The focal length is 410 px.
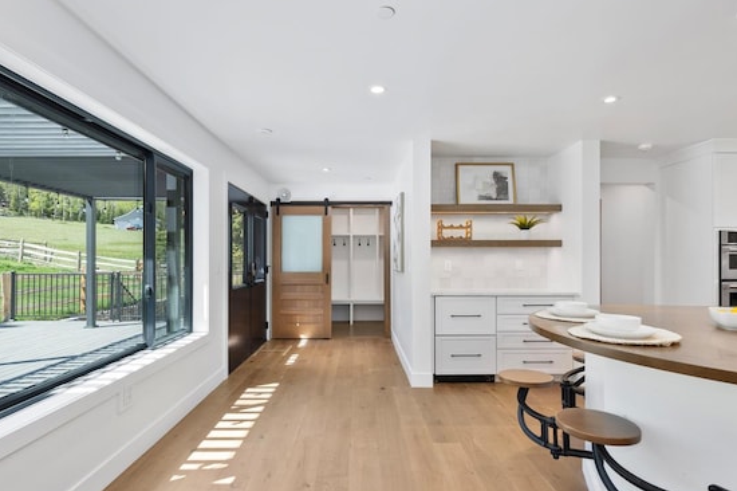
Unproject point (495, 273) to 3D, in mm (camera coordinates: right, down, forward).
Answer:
(1434, 316, 4653)

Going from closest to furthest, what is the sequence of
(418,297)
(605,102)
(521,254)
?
1. (605,102)
2. (418,297)
3. (521,254)

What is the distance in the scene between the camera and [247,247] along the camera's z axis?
16.4 ft

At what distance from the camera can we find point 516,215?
4.68 metres

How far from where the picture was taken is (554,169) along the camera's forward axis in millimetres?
4659

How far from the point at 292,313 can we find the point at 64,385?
4.01 m

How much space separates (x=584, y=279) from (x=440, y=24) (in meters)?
3.07

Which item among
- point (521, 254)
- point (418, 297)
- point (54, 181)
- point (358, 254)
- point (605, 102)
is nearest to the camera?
point (54, 181)

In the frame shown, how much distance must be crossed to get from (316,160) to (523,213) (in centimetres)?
244

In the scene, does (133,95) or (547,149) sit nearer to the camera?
(133,95)

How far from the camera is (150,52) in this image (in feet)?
7.28

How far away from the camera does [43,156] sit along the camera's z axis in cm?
198

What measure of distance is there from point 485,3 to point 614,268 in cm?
458

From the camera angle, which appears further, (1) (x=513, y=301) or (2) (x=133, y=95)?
(1) (x=513, y=301)

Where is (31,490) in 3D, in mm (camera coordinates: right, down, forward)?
(-1406, 1021, 1644)

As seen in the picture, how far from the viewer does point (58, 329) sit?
6.77 feet

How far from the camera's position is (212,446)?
262 centimetres

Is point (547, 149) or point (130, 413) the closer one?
point (130, 413)

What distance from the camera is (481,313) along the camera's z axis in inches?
160

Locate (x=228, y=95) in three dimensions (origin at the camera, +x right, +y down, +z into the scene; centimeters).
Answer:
(-98, -105, 285)

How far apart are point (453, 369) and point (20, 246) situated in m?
3.51

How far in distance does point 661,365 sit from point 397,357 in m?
4.01

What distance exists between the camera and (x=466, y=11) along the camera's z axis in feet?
6.21
